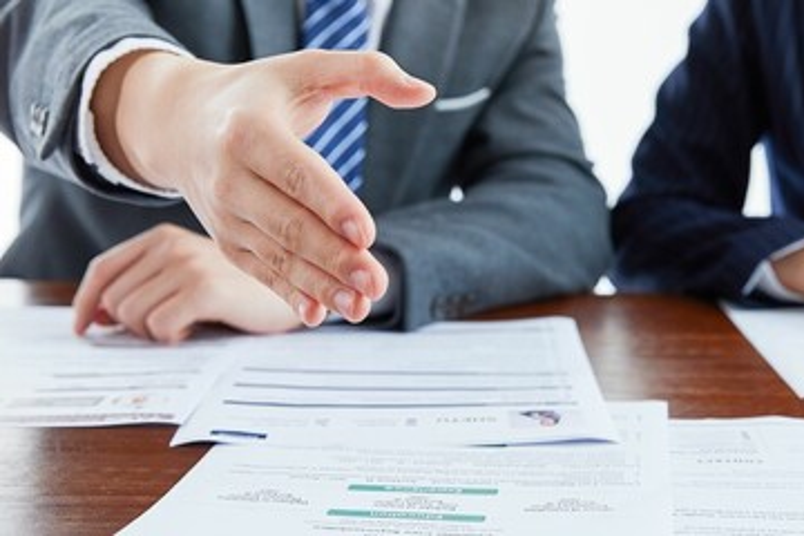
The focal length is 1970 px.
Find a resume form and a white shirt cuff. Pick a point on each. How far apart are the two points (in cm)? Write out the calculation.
Resume form: at (409, 389), depth ≈ 101.1 cm
White shirt cuff: at (88, 115), depth ≈ 103.5 cm
Difference in the image plane ≈ 22.3 cm
Depth difference = 103.5 - 101.1 = 2.4 cm
Distance = √(difference in the image plane² + depth difference²) = √(22.3² + 2.4²) = 22.4 cm
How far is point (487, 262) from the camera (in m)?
1.228
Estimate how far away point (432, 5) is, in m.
1.353
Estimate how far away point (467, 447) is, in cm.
92.1
